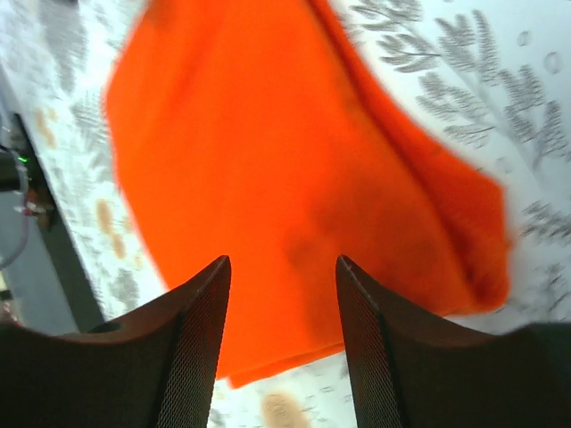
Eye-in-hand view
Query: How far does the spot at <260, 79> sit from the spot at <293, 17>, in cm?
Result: 3.4
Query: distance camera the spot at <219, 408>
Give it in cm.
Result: 29.7
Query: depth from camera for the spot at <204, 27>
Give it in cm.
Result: 20.3
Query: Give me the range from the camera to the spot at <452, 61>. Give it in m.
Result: 0.139
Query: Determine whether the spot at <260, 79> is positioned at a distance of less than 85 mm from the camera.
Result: no
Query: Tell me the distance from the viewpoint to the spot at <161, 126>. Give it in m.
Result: 0.245
